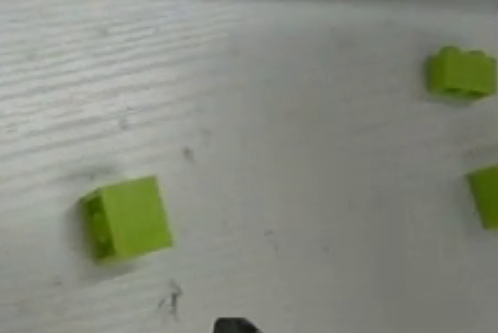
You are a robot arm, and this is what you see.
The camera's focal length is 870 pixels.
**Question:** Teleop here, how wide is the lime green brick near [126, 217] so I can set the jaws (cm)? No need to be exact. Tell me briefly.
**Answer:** roughly 2 centimetres

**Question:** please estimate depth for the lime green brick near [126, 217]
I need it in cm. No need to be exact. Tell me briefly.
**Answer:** I'd say 18 centimetres.

